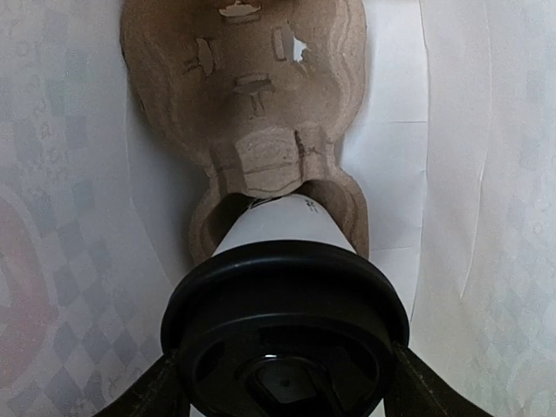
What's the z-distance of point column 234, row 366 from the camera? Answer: 2.9 inches.
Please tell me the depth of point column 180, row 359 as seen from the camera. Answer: 2.8 inches.
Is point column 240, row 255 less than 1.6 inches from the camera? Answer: Nope.
